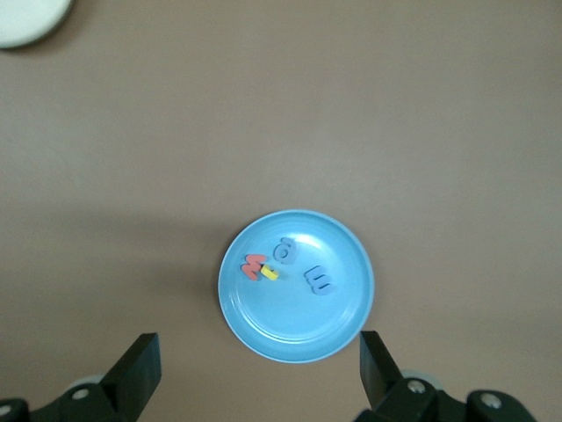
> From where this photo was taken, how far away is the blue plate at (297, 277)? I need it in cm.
44.8 cm
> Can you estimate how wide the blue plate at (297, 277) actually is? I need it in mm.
196 mm
